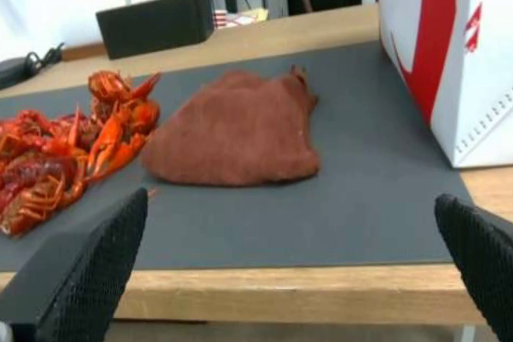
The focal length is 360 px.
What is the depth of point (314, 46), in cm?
58.5
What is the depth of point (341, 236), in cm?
23.4
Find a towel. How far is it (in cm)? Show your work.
Location: (234, 131)
Opposite edges: (150, 135), (310, 123)
Span in the image = sqrt((310 - 150)**2 + (135 - 123)**2) = 160 px
Actual span ~ 15.4 cm
Distance from the camera = focal length * actual span / span in the image = 360 * 15.4 / 160 = 34.6 cm
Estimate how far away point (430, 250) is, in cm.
21.1
